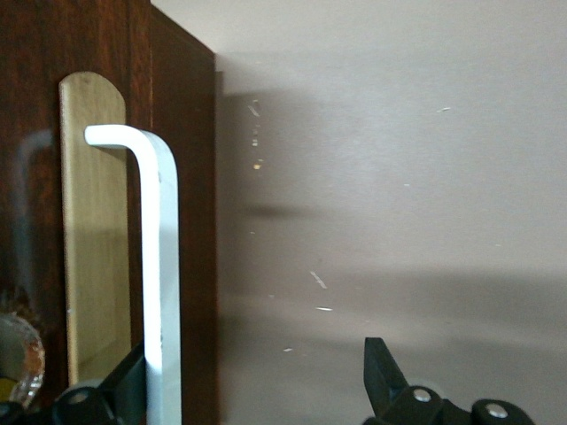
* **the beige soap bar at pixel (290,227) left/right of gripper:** Not found
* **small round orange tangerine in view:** No
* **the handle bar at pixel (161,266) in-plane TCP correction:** 3.5 centimeters to the left, 4.7 centimeters up
